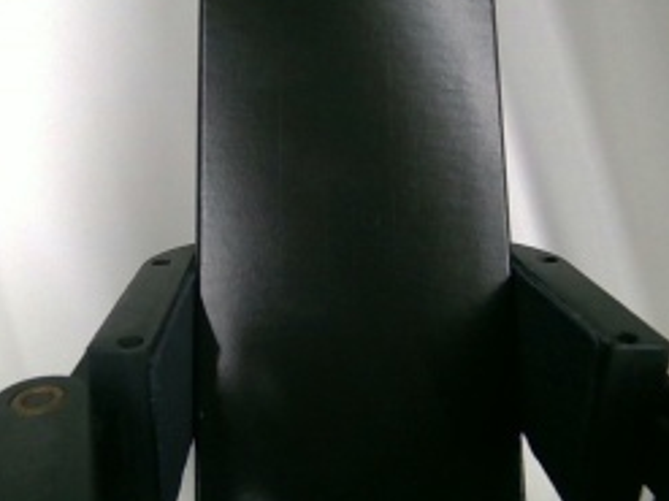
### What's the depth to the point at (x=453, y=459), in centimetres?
I'd estimate 8.4 cm.

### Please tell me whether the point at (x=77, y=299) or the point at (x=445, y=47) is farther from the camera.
I'd go with the point at (x=77, y=299).

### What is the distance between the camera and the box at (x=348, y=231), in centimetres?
8.9 cm or so.

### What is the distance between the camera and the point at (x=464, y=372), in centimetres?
The camera is 8.7 cm from the point at (x=464, y=372).

